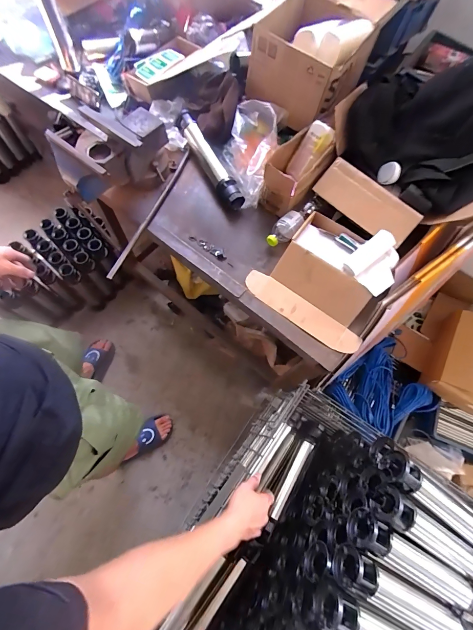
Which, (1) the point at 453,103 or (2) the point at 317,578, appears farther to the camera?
(1) the point at 453,103

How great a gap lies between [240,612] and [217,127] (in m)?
1.42

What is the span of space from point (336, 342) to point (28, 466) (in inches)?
26.94

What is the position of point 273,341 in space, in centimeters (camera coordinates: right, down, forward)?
(16.1, 11.8, 130.2)

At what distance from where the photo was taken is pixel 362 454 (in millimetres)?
799

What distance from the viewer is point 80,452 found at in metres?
0.52

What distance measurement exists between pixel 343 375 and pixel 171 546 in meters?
1.09

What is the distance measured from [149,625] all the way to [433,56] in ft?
5.82

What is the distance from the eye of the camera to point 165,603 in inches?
13.26

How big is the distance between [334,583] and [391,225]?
866 mm

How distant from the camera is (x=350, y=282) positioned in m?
0.79

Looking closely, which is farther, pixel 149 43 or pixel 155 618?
pixel 149 43

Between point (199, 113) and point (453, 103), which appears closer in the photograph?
point (453, 103)

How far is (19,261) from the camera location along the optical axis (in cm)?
64.7

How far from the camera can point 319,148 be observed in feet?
2.79

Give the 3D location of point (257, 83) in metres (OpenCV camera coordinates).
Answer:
(0.066, -0.736, 0.937)

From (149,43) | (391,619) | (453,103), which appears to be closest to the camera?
(391,619)

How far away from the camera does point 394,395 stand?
1347mm

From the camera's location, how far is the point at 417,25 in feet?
3.38

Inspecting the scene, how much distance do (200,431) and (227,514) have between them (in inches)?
33.38

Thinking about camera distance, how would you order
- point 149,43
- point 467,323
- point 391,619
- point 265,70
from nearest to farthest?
1. point 391,619
2. point 265,70
3. point 149,43
4. point 467,323

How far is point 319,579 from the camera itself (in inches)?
24.38

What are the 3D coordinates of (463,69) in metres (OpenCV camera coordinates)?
(0.597, -0.645, 0.777)
